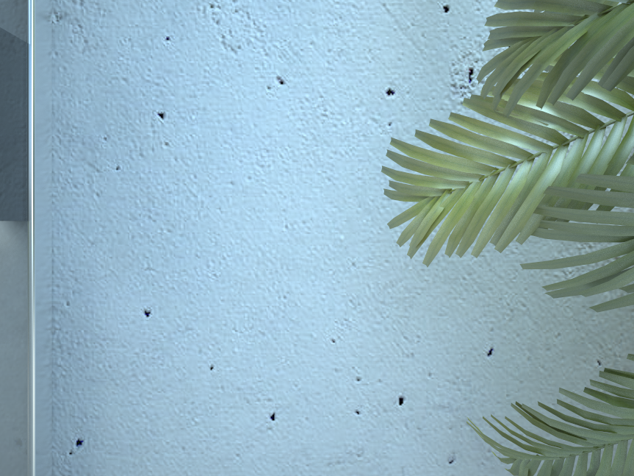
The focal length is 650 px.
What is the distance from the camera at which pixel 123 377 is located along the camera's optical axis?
994mm

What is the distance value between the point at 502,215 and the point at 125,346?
0.64 m

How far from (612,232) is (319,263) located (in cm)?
53

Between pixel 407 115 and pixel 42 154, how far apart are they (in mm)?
537

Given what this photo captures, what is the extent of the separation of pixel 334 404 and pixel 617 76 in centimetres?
70

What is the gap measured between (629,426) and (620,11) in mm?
381

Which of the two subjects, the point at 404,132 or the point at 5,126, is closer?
the point at 5,126

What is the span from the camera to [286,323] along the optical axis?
985mm

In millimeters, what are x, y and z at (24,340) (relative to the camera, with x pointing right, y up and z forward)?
(-404, -142, 919)

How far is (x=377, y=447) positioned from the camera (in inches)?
38.8

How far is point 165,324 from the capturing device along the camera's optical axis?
3.25 ft

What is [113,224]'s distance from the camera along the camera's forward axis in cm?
99

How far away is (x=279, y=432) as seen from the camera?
3.24 ft

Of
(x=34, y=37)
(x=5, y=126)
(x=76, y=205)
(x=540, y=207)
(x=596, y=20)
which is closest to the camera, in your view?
(x=596, y=20)

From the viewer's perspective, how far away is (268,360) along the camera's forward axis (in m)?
0.99

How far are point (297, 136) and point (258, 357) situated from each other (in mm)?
337

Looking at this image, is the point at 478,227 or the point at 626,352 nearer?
the point at 478,227

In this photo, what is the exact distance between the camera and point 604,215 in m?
0.50

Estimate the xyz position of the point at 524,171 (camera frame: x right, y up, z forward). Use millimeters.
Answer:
(185, 59, 572)

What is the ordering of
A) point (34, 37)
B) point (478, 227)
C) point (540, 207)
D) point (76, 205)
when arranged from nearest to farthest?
point (540, 207)
point (478, 227)
point (34, 37)
point (76, 205)

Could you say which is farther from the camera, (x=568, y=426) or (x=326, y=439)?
(x=326, y=439)

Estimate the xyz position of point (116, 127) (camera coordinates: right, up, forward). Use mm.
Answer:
(-301, 166, 986)

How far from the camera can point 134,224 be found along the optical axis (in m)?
0.99
